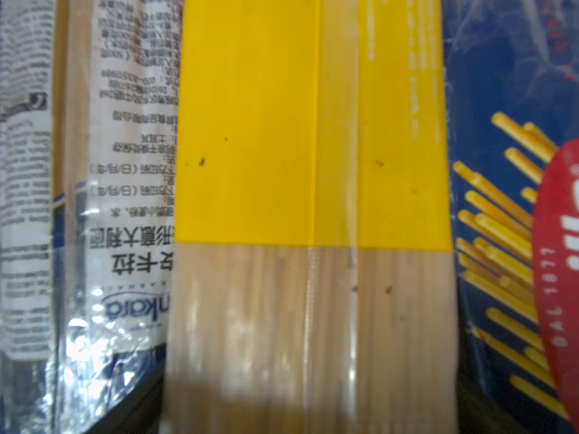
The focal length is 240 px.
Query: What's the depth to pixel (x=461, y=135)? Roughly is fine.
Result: About 0.08 meters from the camera.
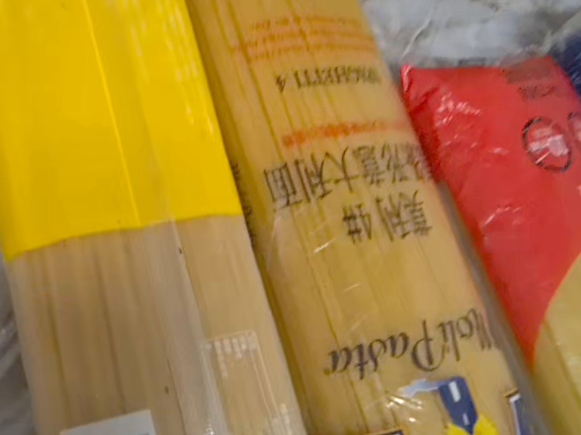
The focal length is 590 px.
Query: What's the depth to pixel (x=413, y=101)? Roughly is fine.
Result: About 0.26 meters from the camera.
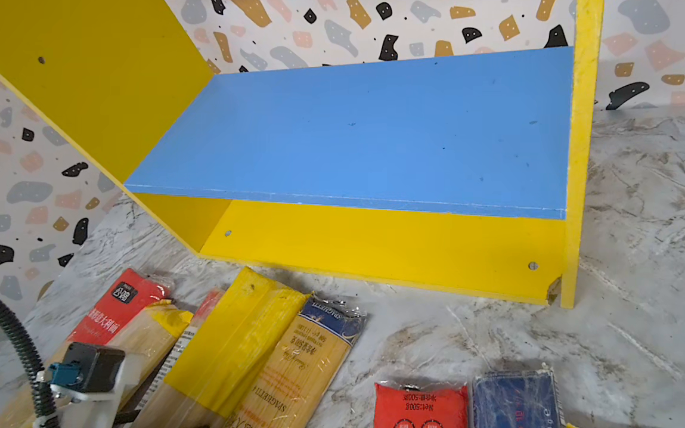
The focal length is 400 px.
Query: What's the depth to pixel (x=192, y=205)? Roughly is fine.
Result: About 0.61 meters from the camera.
